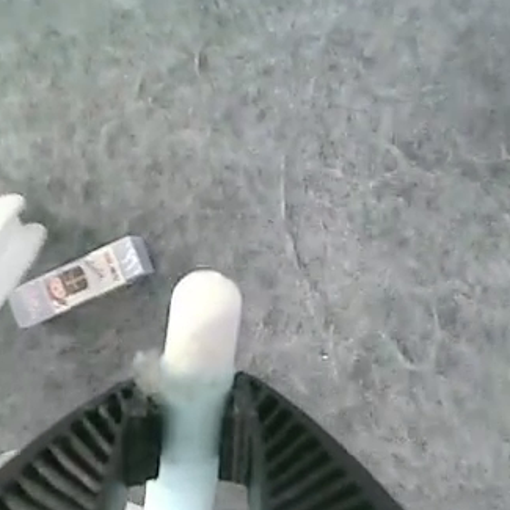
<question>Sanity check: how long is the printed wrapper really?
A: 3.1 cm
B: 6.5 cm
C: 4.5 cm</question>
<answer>B</answer>
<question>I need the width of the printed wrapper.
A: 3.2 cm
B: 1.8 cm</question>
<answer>B</answer>
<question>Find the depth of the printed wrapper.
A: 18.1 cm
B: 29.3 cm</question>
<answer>B</answer>
